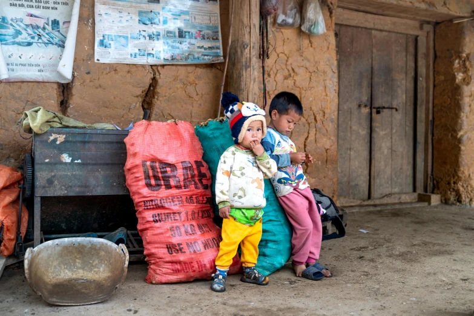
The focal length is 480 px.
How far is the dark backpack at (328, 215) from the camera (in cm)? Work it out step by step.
Edge pixels: (317, 188), (328, 239)
Physical span ≈ 38.2 cm
Span in pixels = √((328 - 317)² + (239 - 188)²) = 52 px
Distance from the camera = focal length × physical span / span in pixels = 480 × 38.2 / 52 = 352.6 cm
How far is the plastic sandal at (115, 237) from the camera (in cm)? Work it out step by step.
Edge pixels: (102, 237), (127, 237)
Physical span ≈ 17.1 cm
Span in pixels = 127 - 102 = 25 px
Distance from the camera = focal length × physical span / span in pixels = 480 × 17.1 / 25 = 328.3 cm
